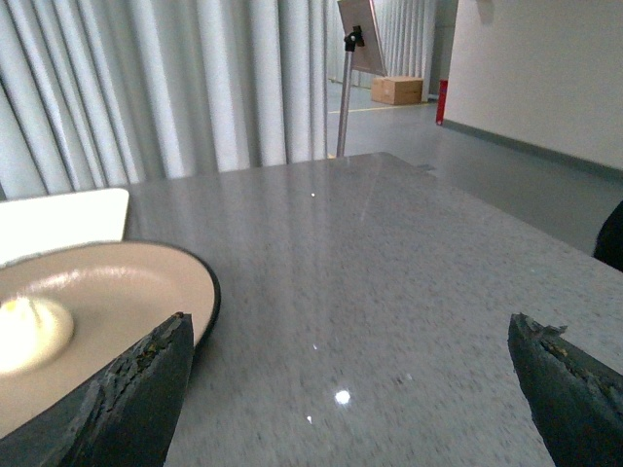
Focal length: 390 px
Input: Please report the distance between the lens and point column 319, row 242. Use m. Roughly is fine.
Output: 0.46 meters
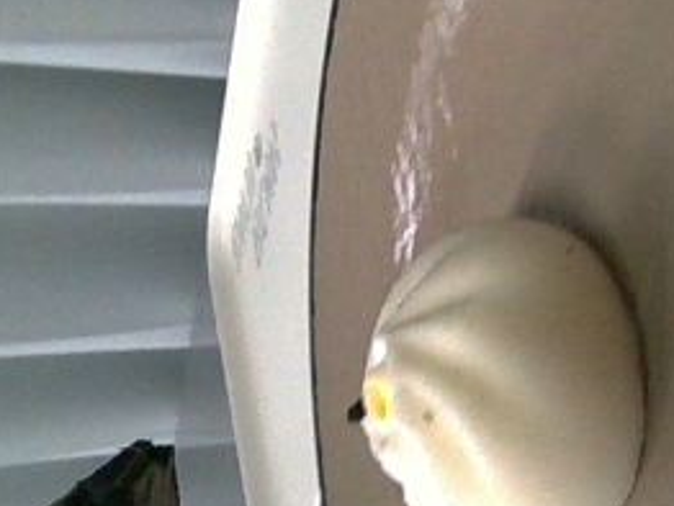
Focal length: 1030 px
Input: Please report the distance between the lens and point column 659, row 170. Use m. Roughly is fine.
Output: 0.15 meters
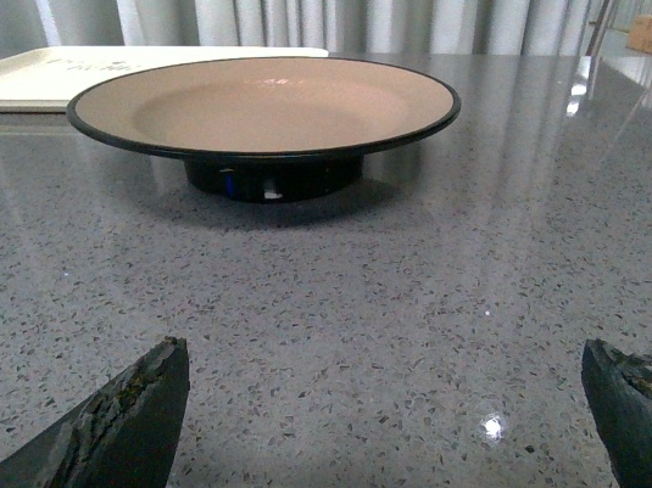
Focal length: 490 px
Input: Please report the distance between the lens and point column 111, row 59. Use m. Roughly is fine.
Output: 0.63 meters
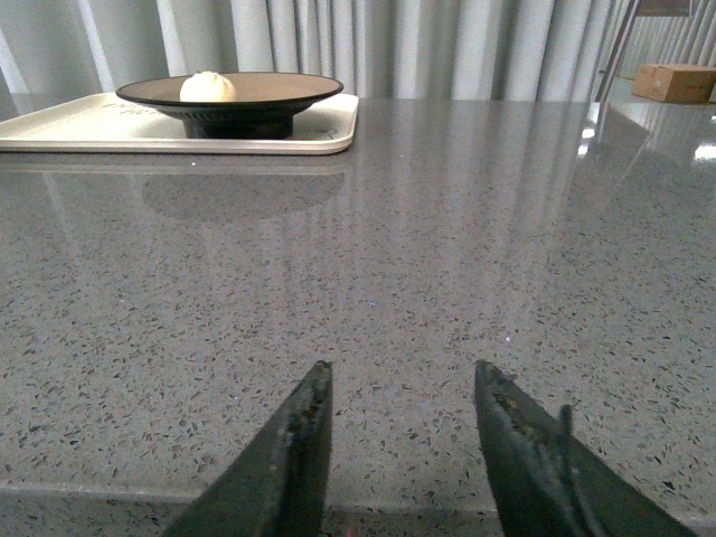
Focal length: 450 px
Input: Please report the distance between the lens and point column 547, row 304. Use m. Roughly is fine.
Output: 0.21 meters
